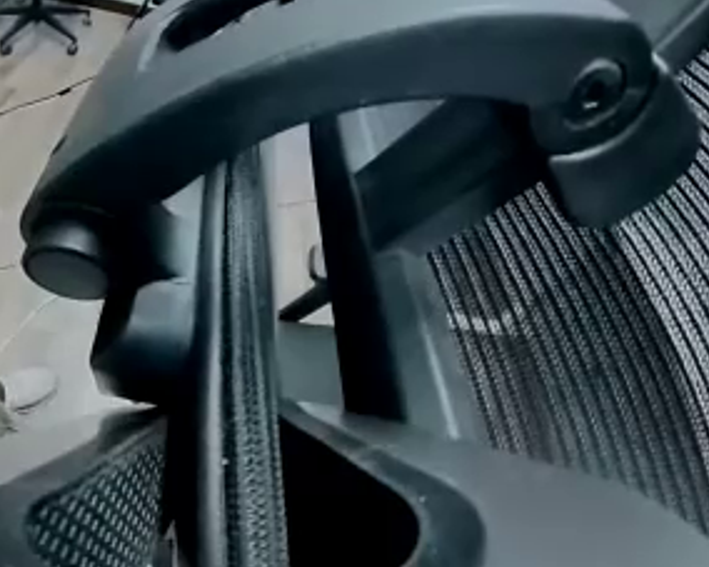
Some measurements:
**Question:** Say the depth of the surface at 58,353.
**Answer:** 32.5 inches from the camera.

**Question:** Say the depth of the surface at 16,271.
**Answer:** 32.5 inches from the camera.

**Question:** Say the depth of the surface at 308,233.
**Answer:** 60.2 inches from the camera.

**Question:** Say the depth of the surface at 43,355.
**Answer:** 31.5 inches from the camera.

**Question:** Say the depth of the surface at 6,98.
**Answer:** 39.7 inches from the camera.

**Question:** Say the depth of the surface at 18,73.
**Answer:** 42.7 inches from the camera.

